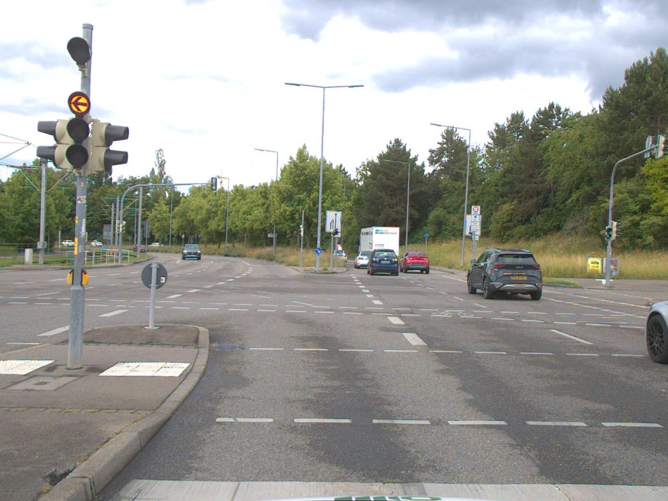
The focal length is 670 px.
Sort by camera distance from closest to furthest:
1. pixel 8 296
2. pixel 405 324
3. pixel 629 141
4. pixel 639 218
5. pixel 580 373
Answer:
pixel 580 373, pixel 405 324, pixel 8 296, pixel 639 218, pixel 629 141

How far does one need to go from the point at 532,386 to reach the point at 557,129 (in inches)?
2187

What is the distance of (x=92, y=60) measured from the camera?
7.90 meters

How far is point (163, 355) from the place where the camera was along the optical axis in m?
9.18

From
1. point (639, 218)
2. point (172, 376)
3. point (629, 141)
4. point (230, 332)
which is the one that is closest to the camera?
point (172, 376)

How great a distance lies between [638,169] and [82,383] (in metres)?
52.5

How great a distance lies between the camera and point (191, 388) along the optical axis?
715 cm

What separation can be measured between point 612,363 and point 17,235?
78.7 m

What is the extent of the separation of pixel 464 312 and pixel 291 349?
303 inches

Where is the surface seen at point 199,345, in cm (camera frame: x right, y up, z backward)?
(-202, -136, -1024)

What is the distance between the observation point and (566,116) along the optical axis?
68731 mm

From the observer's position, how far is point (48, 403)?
6362mm

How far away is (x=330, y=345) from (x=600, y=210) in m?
46.0

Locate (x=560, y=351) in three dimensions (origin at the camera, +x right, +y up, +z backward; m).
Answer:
(3.45, -1.47, -10.18)

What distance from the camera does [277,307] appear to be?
1731cm

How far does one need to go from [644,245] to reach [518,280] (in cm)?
3343

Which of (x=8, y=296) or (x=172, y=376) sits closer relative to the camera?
(x=172, y=376)

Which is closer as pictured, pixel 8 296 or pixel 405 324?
pixel 405 324

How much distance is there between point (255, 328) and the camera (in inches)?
484

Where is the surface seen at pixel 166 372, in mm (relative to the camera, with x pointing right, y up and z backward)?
(-1954, -1360, -7948)

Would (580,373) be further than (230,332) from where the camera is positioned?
No

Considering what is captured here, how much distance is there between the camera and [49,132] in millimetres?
7977

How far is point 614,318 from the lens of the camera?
1578 centimetres
